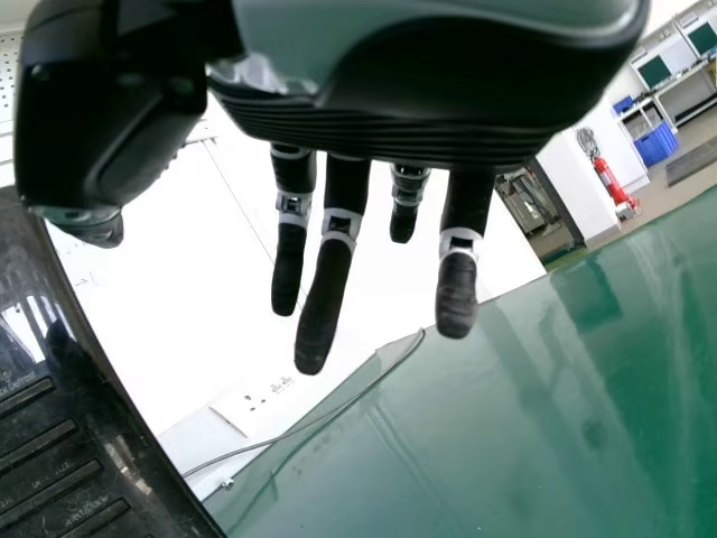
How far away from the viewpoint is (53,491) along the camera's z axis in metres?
0.10

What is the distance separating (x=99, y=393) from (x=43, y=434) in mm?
29

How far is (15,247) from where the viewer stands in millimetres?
131

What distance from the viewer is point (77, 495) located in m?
0.10

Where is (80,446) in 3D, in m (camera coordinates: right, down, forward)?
(-0.108, 0.076, 0.115)

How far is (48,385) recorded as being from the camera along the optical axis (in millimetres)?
119

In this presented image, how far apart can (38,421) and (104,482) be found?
0.03 m

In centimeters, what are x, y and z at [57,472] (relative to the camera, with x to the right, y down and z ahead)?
(-11.4, 8.3, 10.5)

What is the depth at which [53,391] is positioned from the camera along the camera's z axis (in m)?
0.12

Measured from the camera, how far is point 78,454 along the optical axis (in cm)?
11.4

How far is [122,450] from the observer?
4.92 inches

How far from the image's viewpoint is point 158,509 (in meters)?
0.12

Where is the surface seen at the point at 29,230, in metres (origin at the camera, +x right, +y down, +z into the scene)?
(-0.149, -0.005, 0.139)

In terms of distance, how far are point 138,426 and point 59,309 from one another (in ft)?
0.19

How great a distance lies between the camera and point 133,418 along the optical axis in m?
0.14
